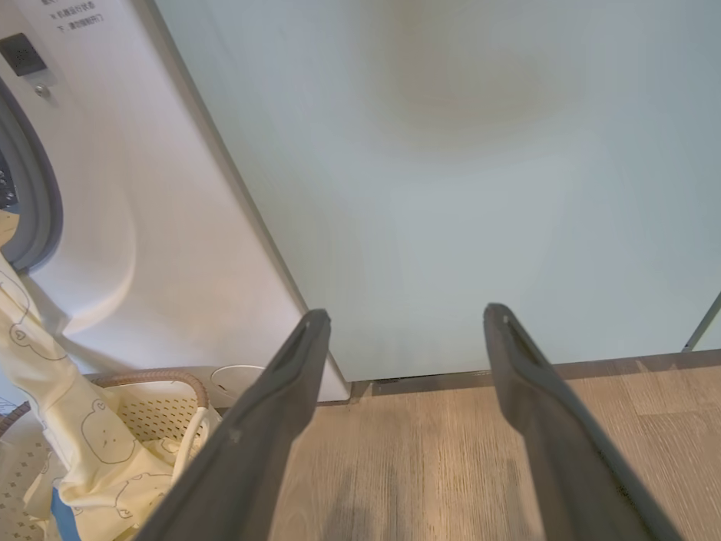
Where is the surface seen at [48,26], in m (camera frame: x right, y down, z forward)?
(-0.171, -0.134, 0.217)

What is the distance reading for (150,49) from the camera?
22.2cm

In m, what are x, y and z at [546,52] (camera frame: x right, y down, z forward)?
(0.105, -0.124, 0.200)

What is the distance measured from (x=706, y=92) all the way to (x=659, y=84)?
34mm

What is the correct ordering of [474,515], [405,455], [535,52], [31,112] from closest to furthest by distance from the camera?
[535,52] < [31,112] < [474,515] < [405,455]

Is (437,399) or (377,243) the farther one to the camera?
(437,399)

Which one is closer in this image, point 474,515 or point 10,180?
point 10,180

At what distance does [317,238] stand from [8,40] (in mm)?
228

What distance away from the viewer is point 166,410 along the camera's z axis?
20.82 inches

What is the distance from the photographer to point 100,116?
0.25m

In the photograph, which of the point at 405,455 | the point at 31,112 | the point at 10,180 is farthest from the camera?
the point at 405,455

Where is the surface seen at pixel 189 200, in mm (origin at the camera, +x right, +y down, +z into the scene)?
(-126, -52, 297)

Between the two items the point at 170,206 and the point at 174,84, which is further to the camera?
the point at 170,206

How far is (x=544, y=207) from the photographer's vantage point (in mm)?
274

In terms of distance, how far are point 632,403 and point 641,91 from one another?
41.5 cm

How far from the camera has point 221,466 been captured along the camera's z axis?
65mm

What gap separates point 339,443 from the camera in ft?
1.69

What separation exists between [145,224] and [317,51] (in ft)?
0.65

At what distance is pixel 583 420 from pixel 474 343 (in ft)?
1.18

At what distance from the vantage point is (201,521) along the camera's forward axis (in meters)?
0.06

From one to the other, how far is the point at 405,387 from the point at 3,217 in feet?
1.60

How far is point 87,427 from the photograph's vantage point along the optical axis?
42.4 cm

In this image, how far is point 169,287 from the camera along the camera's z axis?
37.1 centimetres
